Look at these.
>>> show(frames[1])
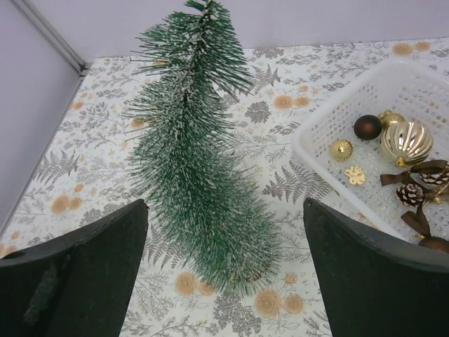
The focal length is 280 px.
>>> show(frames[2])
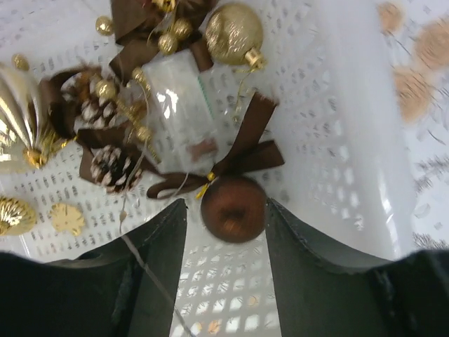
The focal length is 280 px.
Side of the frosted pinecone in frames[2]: left.
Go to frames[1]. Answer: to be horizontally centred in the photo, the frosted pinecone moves left.
